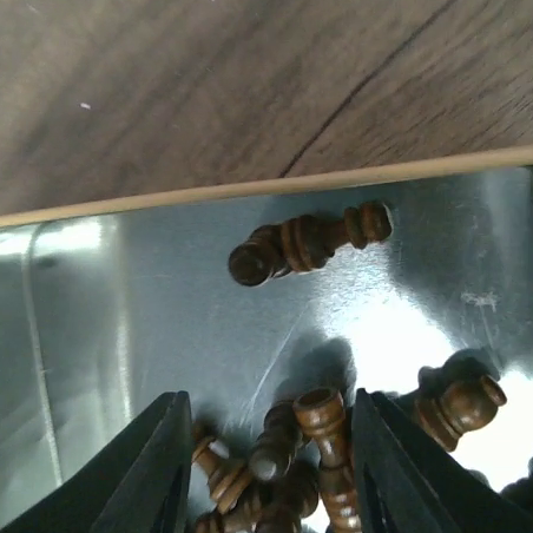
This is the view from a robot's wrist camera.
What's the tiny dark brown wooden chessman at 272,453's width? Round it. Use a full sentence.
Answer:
The breadth of the tiny dark brown wooden chessman at 272,453 is about 1cm.
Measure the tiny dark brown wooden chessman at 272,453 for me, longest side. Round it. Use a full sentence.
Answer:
In real life, the tiny dark brown wooden chessman at 272,453 is about 2cm long.
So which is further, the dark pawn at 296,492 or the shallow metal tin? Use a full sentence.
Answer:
Of the dark pawn at 296,492 and the shallow metal tin, the camera is farther from the shallow metal tin.
